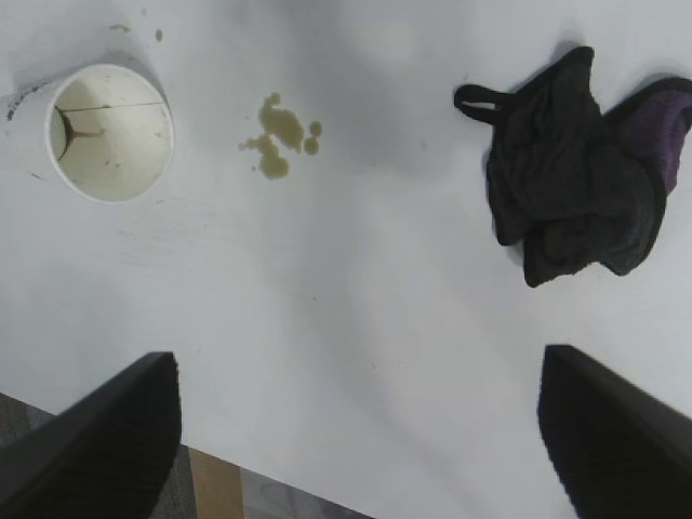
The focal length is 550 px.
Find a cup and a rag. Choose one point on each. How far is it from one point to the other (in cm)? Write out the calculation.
Cup: at (109, 131), depth ≈ 35.4 cm
Rag: at (577, 189), depth ≈ 24.3 cm
Offset in the image plane ≈ 25.6 cm
Depth offset = 35.4 - 24.3 = 11.1 cm
Distance = sqrt(offset in the image plane^2 + depth offset^2) = sqrt(25.6^2 + 11.1^2) = 27.9 cm
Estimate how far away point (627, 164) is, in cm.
23.6
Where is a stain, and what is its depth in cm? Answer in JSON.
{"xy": [278, 135], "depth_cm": 34.6}
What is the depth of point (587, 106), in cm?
25.0
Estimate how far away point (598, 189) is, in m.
0.237
